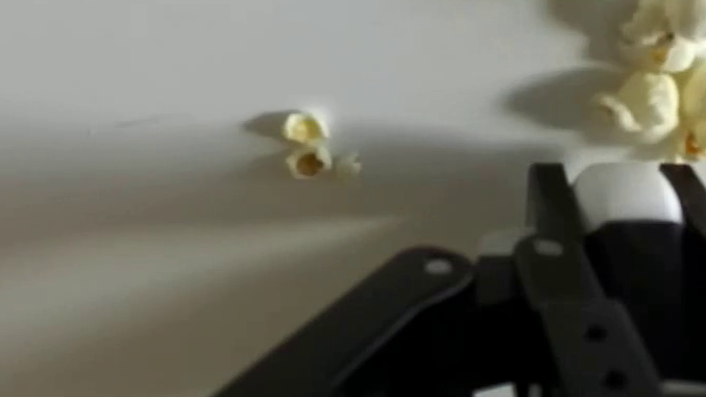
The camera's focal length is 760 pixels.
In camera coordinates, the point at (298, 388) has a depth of 4 in.
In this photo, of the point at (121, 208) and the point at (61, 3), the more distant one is the point at (121, 208).
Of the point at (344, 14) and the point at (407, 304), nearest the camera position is the point at (407, 304).
